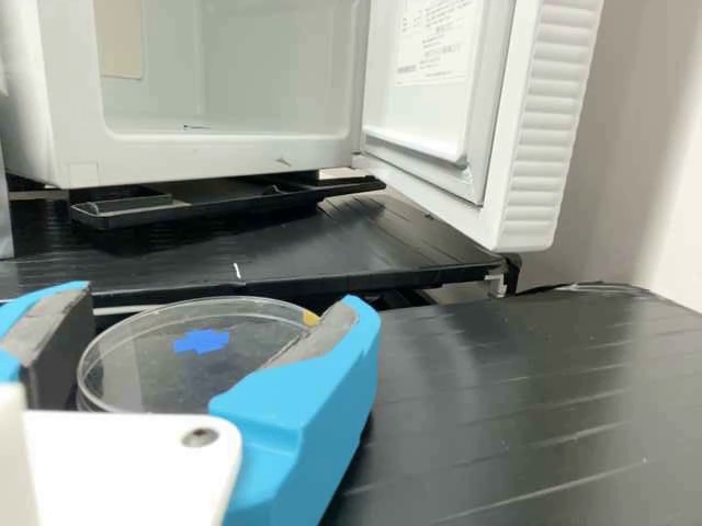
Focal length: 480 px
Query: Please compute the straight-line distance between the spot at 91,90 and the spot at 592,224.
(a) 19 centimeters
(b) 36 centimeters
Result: b
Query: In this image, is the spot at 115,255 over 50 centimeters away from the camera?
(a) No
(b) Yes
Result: a
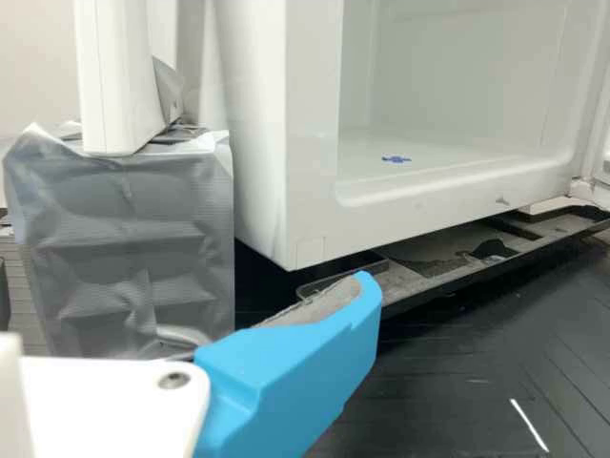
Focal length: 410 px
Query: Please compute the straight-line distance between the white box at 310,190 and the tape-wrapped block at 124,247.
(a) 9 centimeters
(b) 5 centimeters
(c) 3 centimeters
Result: a
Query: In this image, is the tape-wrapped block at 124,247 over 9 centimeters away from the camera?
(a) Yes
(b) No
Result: a
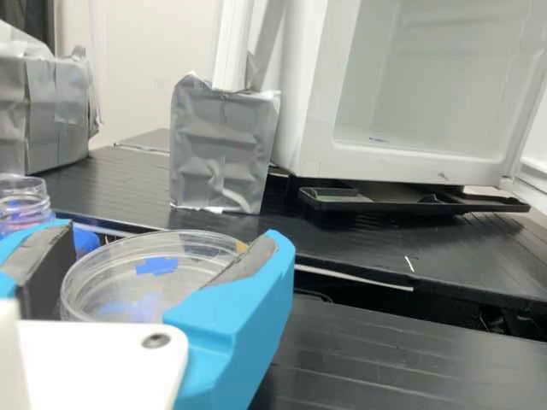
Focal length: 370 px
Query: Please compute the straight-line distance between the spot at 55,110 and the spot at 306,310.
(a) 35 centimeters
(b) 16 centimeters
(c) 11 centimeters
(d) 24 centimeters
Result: a
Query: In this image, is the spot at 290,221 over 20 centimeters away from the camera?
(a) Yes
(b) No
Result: a
